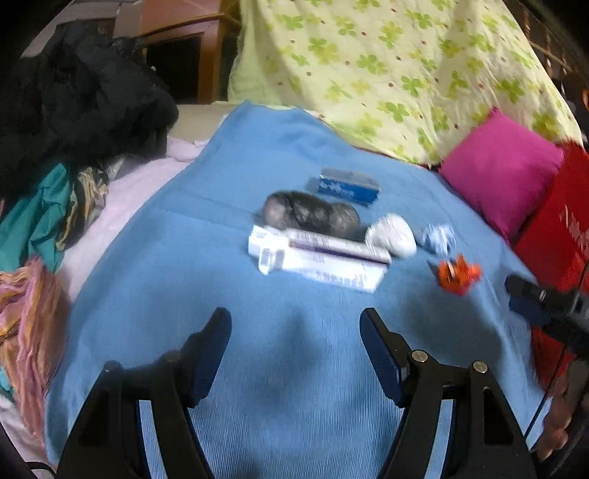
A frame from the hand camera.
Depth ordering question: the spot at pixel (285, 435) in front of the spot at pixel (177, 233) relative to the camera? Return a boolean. True
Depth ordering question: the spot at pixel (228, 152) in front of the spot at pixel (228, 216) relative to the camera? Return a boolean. False
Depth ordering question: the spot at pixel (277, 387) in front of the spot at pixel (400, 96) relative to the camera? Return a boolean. True
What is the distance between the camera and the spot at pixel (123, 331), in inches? 5.9
